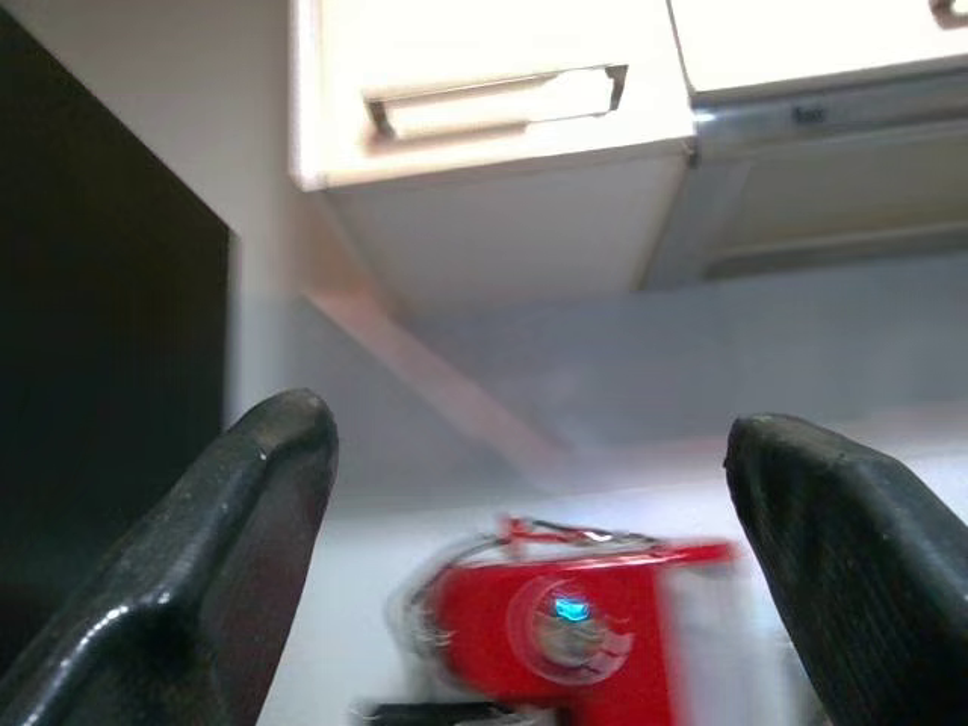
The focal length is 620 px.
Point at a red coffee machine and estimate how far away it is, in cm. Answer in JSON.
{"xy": [610, 628], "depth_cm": 45.9}
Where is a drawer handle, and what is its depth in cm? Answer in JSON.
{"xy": [381, 106], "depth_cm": 48.9}
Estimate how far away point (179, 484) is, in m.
0.067
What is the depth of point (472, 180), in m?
0.506
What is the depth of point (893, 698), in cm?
6.2
